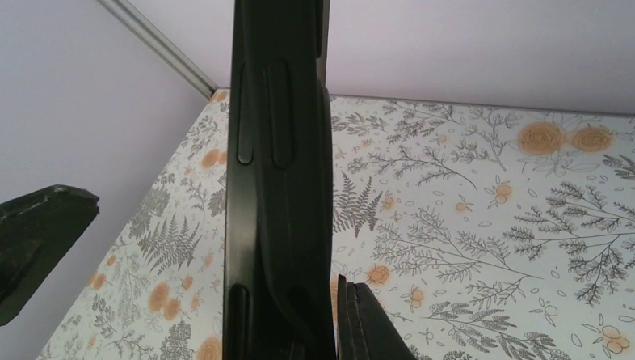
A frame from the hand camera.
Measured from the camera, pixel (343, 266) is 38 cm away.
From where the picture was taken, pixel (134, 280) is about 56 cm away.
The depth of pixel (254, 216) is 7 cm.
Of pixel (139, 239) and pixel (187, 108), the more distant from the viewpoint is pixel (187, 108).
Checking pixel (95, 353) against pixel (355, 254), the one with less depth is pixel (355, 254).
